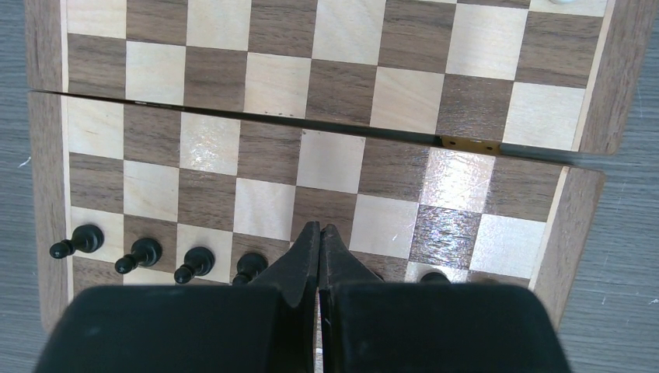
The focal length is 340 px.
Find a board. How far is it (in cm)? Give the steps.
Pixel: (502, 71)
Edges: (29, 76), (636, 76)
Span in pixels = 636 - 29 = 607 px
True span ≈ 28.6 cm
Distance = focal length * true span / span in pixels = 340 * 28.6 / 607 = 16.0 cm
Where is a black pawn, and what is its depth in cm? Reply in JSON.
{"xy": [85, 241], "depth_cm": 17.6}
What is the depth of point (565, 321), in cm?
19.5
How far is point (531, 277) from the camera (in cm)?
16.6
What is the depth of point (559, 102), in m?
0.15
